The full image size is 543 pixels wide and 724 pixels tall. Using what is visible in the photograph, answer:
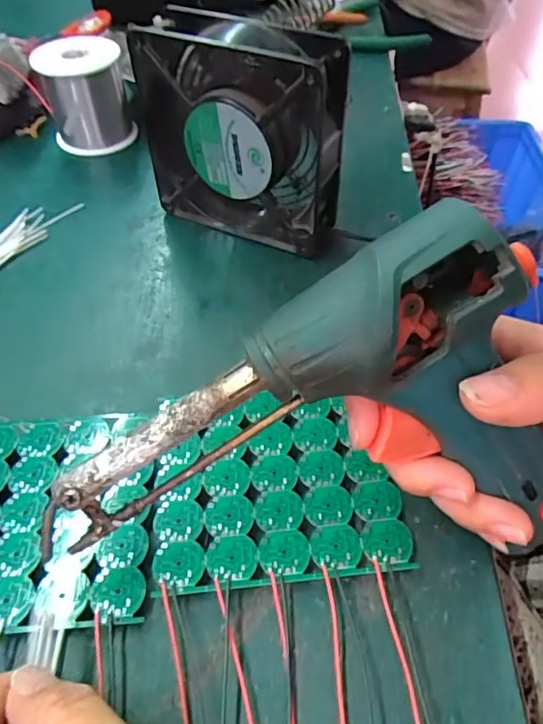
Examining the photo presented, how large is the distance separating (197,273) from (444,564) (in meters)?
0.224

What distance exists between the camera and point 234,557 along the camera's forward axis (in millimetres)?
219

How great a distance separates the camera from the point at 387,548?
0.724 feet

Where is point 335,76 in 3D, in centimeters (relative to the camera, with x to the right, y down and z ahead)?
(3.5, -15.8, 29.5)

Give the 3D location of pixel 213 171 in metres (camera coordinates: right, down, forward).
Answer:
(-0.036, -0.120, 0.334)

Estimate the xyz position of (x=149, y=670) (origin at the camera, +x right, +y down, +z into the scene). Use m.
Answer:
(-0.046, 0.116, 0.201)

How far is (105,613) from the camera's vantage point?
20.5cm

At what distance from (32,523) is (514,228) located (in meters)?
1.014

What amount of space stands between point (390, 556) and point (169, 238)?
0.826 feet

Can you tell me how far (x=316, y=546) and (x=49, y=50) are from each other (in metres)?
0.416

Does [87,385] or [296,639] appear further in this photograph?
[87,385]

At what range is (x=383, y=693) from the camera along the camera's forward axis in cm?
19.6

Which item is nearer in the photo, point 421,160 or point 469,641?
point 469,641

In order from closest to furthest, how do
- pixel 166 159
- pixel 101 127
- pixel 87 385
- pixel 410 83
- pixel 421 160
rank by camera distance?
pixel 87 385 < pixel 166 159 < pixel 101 127 < pixel 421 160 < pixel 410 83

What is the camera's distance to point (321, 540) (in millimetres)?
223

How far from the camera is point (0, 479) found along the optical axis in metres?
0.241

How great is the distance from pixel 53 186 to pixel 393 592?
372 mm

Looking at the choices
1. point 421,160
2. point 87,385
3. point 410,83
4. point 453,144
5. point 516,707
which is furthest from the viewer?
point 410,83

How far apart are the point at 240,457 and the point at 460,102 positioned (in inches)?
50.21

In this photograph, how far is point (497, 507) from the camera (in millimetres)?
200

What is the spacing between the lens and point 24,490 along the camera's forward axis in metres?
0.237

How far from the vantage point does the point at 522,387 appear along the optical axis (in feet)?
0.558

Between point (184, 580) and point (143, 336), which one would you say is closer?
point (184, 580)
